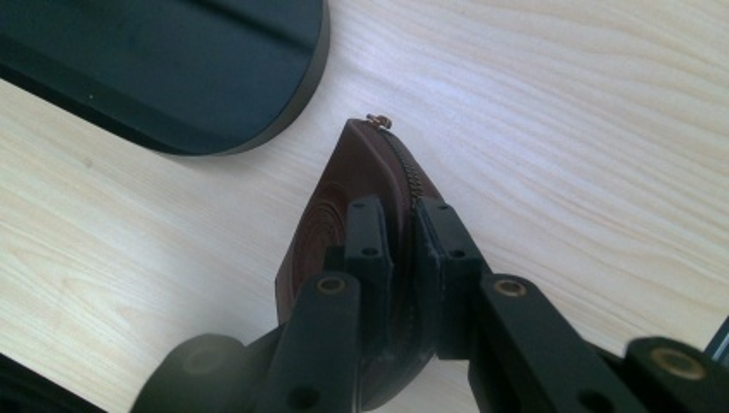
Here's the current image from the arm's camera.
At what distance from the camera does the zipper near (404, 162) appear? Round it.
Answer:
Approx. 14 centimetres
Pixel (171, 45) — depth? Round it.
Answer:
Approx. 23 centimetres
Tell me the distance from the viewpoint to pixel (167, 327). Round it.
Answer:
Approx. 25 centimetres
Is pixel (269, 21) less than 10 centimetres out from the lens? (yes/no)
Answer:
No
